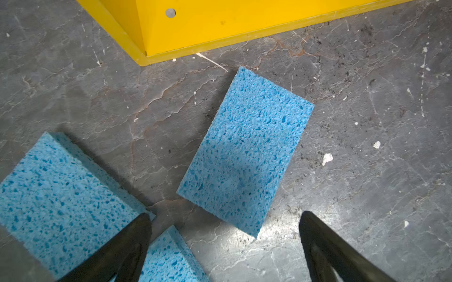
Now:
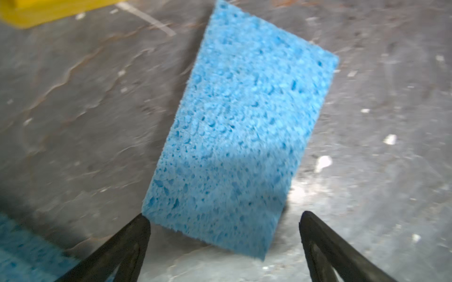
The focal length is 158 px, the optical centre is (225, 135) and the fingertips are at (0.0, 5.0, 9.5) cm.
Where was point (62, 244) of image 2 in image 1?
[145, 203]
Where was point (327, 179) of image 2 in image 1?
[330, 171]
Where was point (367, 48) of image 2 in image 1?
[354, 82]
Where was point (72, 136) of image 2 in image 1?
[161, 130]
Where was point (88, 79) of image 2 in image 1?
[174, 95]
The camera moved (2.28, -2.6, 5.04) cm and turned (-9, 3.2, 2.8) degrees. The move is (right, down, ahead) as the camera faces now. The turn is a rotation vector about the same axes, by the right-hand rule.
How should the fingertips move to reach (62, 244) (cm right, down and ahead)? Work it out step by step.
In image 1: (145, 203)
Lens distortion: small
With the camera's turn undone = (145, 203) rotated by (9, -3.2, -2.8) degrees = (141, 181)
Disparity in x = 141 − 62 = 79 px
Pixels from centre = 141 − 225 = -84 px
Depth = (focal length × move right − pixels from centre × move ahead) ÷ disparity = (158 × 2.28 − (-84) × 5.04) ÷ 79 = (360.24 − (-423.36)) ÷ 79 = 783.6 ÷ 79 = 9.9 cm
Right of the camera ≈ -10.2 cm
Down from the camera ≈ 6.5 cm
From the fingertips = (right, down, depth) − fingertips = (-10.2, 6.5, 9.9) − (0.0, 5.0, 9.5) = (-10.2, 1.5, 0.4) cm
Between the fingers? no
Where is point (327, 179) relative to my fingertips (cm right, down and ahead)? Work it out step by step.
In image 1: (330, 171)
Lens distortion: small
With the camera's turn undone = (330, 171) rotated by (9, -3.2, -2.8) degrees = (317, 140)
Disparity in y = 140 − 179 = -39 px
Pixels from centre = 140 − 135 = 5 px
Depth = (focal length × move down − pixels from centre × move ahead) ÷ disparity = (158 × (-2.6) − 5 × 5.04) ÷ (-39) = (-410.8 − 25.2) ÷ (-39) = -436 ÷ (-39) = 11.2 cm
Right of the camera = (x − centre x) × depth ÷ focal length = (327 − 225) × 11.2 ÷ 158 = 7.2 cm
Down from the camera = (y − centre y) × depth ÷ focal length = (179 − 135) × 11.2 ÷ 158 = 3.1 cm
From the fingertips = (right, down, depth) − fingertips = (7.2, 3.1, 11.2) − (0.0, 5.0, 9.5) = (7.2, -1.9, 1.7) cm
Between the fingers? no
